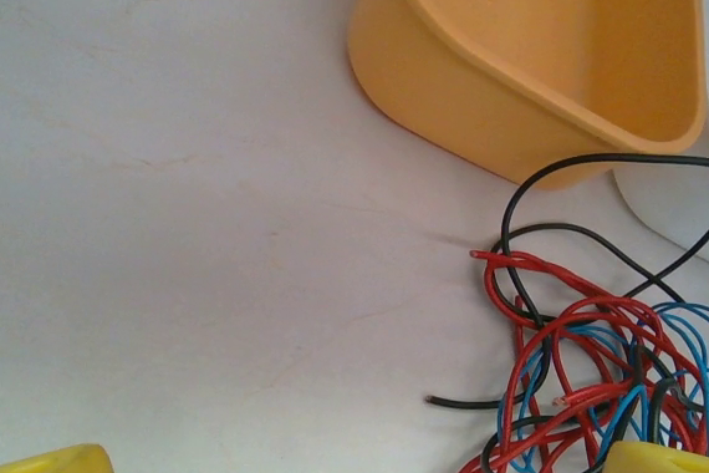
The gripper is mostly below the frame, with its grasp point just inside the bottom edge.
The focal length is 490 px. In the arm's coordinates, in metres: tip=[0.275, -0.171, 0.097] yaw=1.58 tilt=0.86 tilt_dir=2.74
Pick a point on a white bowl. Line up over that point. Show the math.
White bowl: pixel (678, 201)
Spot straight below the gripper: (254, 461)
Gap right in the image ≈ 0.204 m
Gap up in the image ≈ 0.122 m
Image right, in the arm's axes = (cos(yaw), sin(yaw)) = (cos(1.58), sin(1.58)) = (-0.009, 1.000)
Image up, in the arm's axes = (-sin(yaw), cos(yaw)) = (-1.000, -0.009)
Move = gap right * image right + gap up * image up = 0.204 * (-0.009, 1.000) + 0.122 * (-1.000, -0.009) = (-0.124, 0.203) m
Target = tip + move = (0.275, -0.171) + (-0.124, 0.203) = (0.151, 0.032) m
Length of the move = sqrt((-0.124)^2 + 0.203^2) = 0.238 m
Lined up already (within 0.02 m)? 0.238 >= 0.02, so no
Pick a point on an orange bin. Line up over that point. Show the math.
Orange bin: pixel (518, 79)
Spot straight below the gripper: (254, 461)
Gap right in the image ≈ 0.070 m
Gap up in the image ≈ 0.125 m
Image right, in the arm's axes = (cos(yaw), sin(yaw)) = (cos(1.58), sin(1.58)) = (-0.009, 1.000)
Image up, in the arm's axes = (-sin(yaw), cos(yaw)) = (-1.000, -0.009)
Move = gap right * image right + gap up * image up = 0.070 * (-0.009, 1.000) + 0.125 * (-1.000, -0.009) = (-0.126, 0.069) m
Target = tip + move = (0.275, -0.171) + (-0.126, 0.069) = (0.149, -0.102) m
Length of the move = sqrt((-0.126)^2 + 0.069^2) = 0.144 m
Lined up already (within 0.02 m)? 0.144 >= 0.02, so no
